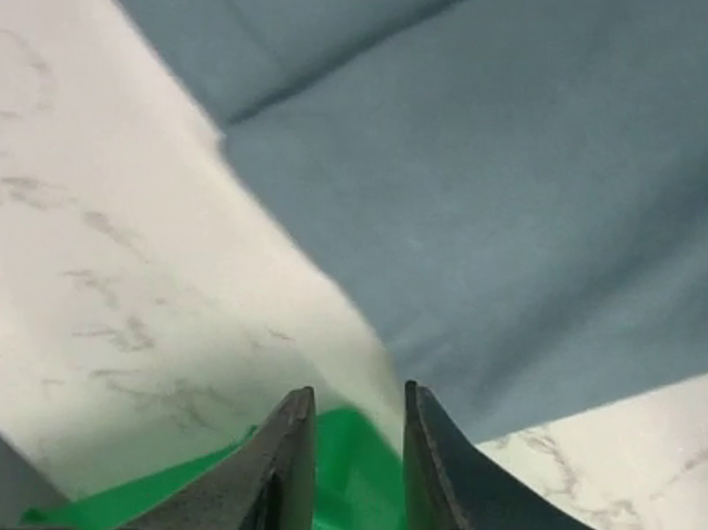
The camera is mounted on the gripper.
the green tray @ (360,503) distance from fingertips: 8.5 centimeters
